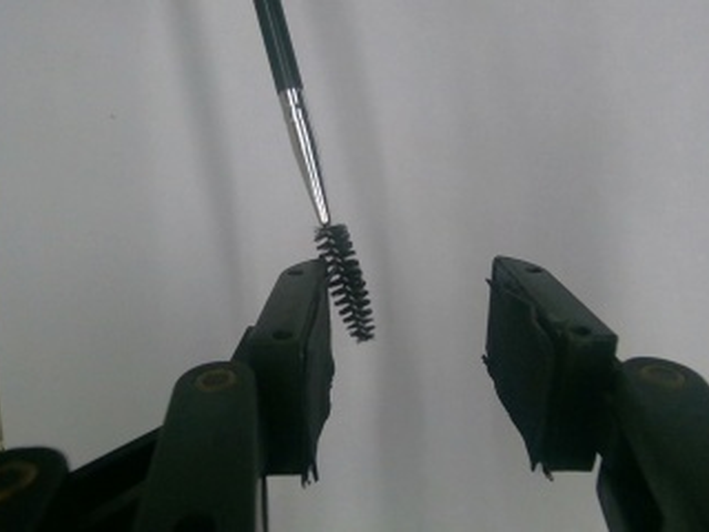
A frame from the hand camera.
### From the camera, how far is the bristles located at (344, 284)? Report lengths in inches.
4.8

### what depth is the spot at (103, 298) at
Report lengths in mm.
168

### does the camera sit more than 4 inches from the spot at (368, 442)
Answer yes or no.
Yes

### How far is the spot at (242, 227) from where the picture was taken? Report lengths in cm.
16.9

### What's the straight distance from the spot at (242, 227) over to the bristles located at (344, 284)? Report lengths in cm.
6.3

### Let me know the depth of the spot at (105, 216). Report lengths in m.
0.166

